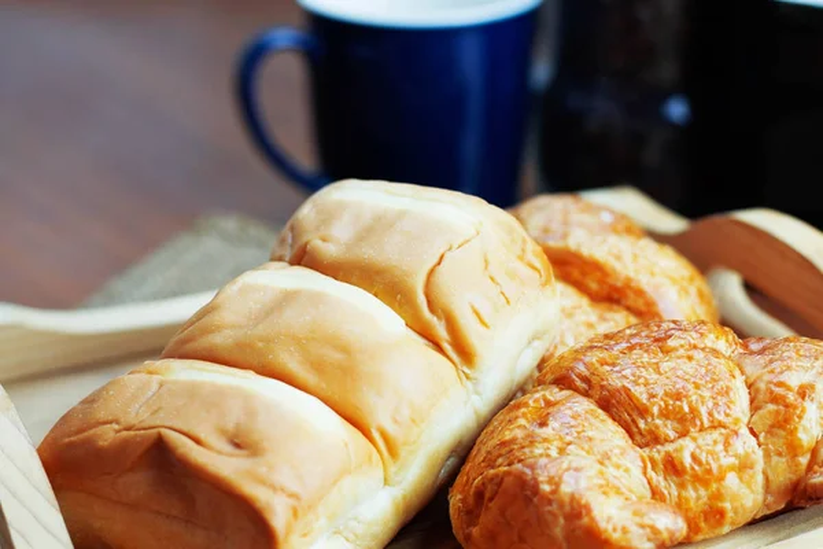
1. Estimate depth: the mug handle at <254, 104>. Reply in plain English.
It's 69.5 cm away.
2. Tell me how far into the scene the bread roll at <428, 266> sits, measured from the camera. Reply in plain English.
The bread roll at <428, 266> sits about 46.2 cm away.
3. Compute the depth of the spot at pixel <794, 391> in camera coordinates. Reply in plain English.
Roughly 44.2 cm from the viewpoint.
